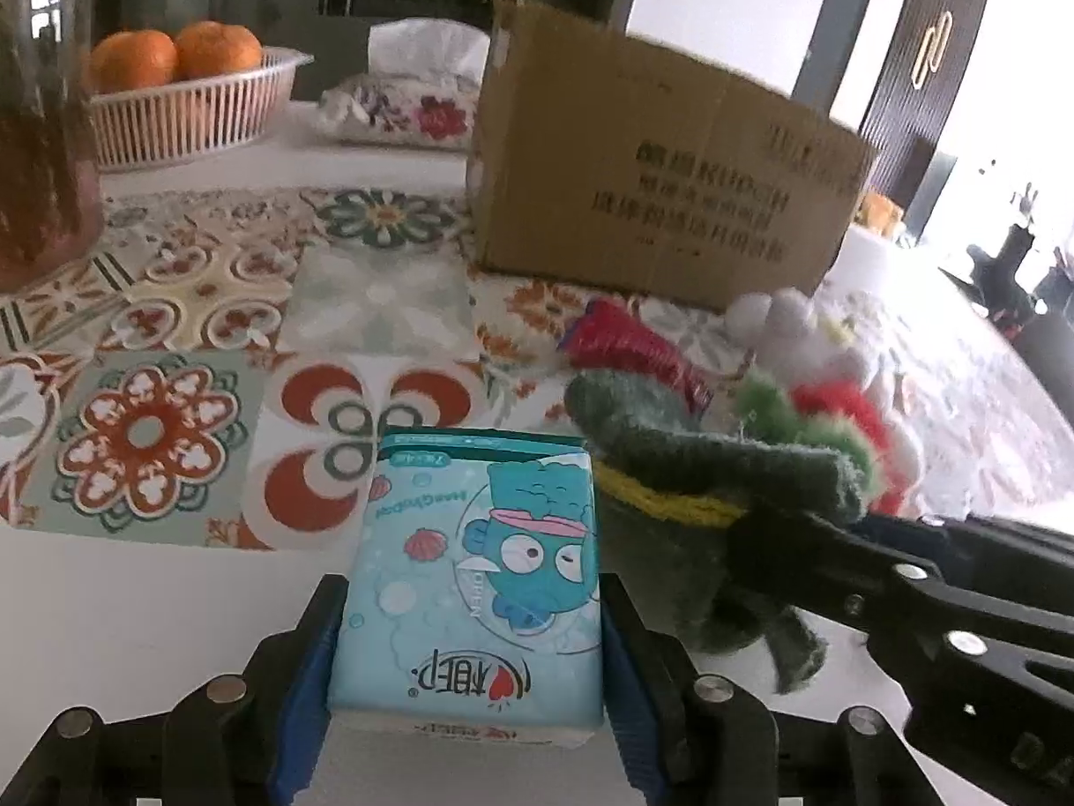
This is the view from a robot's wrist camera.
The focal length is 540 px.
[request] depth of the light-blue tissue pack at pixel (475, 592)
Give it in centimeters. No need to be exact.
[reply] It's 10cm away.
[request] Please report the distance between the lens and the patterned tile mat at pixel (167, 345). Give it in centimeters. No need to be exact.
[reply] 22cm.
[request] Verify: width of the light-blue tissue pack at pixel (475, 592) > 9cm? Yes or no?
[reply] No
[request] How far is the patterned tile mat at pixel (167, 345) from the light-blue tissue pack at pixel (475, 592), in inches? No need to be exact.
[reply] I get 8in.
